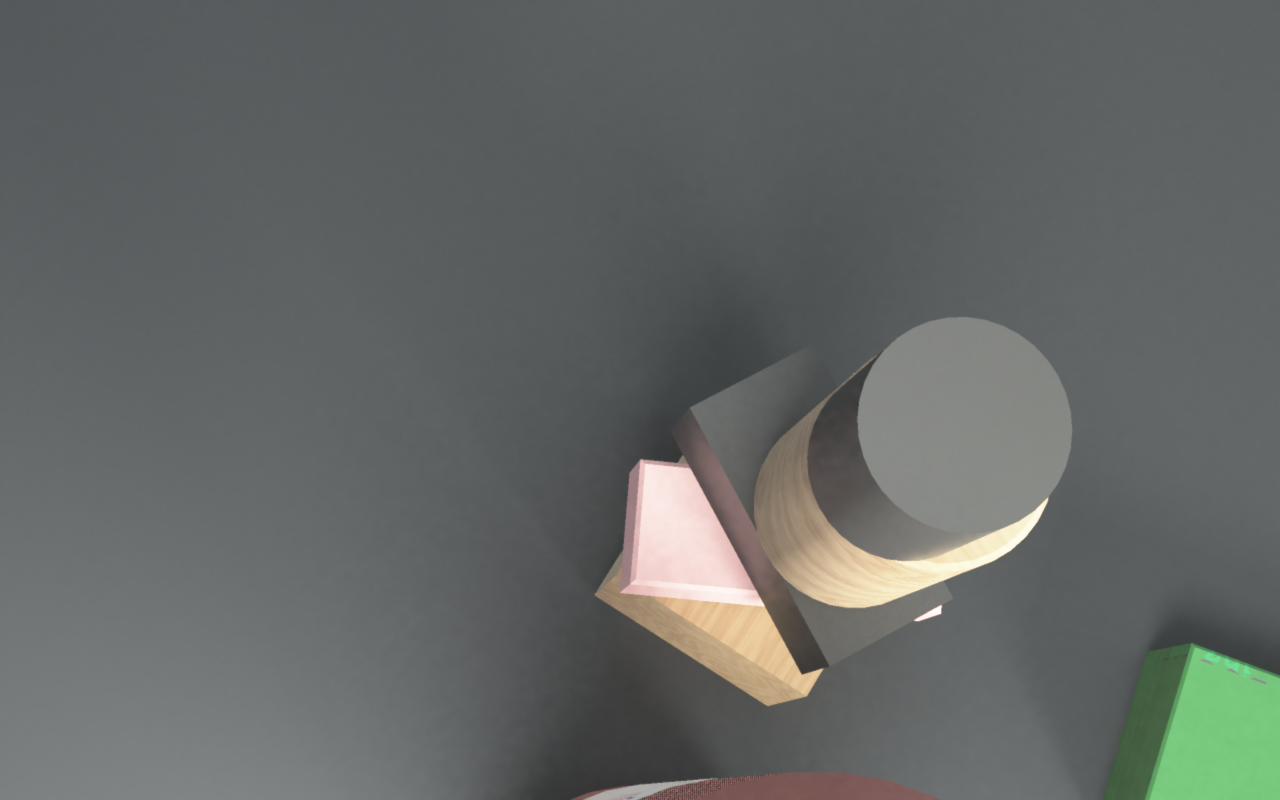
the camera and the cylinder located at column 940, row 440 more than 60 centimetres apart?
no

Can you tell how far pixel column 649, row 456 is from the camera (cm)? Round it. Say it as you would aloud.
fifty-nine centimetres

What's the depth to pixel column 736, row 681 (cm)? Round it. Say it as you would aloud.
fifty-seven centimetres

the depth at pixel column 808, row 399 (cm)? Round it. Say it as you would aloud.
forty-nine centimetres

